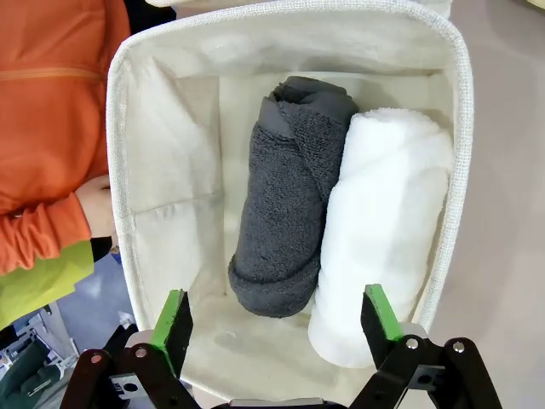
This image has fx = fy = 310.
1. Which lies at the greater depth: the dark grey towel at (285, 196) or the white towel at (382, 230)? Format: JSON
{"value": "dark grey towel"}
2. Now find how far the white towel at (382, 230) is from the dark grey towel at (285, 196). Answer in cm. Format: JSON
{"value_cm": 7.3}
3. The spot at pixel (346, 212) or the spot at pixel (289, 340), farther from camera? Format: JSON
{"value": "spot at pixel (289, 340)"}
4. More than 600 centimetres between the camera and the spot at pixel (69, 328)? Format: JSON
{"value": false}
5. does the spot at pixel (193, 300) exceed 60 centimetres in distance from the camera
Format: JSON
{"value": false}
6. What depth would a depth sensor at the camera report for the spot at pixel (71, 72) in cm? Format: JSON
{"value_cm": 31.6}
